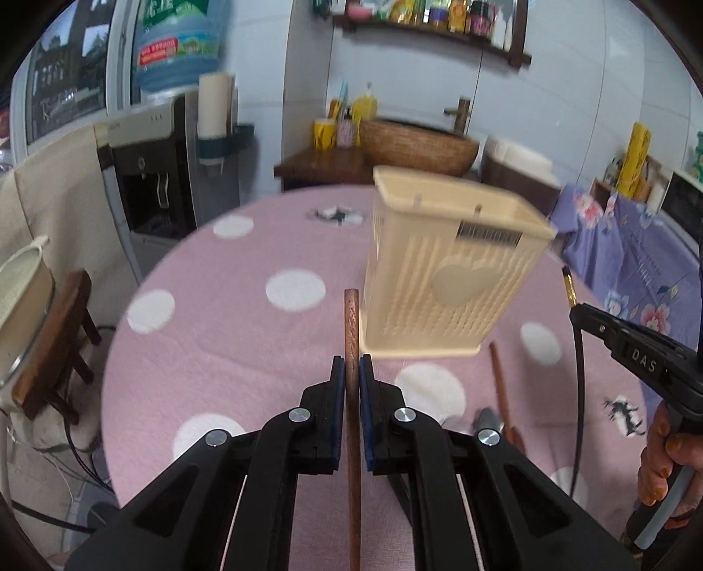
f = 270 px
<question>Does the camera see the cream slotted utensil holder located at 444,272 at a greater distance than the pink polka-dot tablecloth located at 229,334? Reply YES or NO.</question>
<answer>NO</answer>
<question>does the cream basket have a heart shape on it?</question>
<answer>yes, there's a heart shape on its side.</answer>
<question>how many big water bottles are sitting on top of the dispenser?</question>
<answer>just one</answer>
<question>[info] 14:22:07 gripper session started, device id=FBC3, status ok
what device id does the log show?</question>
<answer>the device id is FBC3.</answer>
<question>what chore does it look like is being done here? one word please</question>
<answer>tidying</answer>
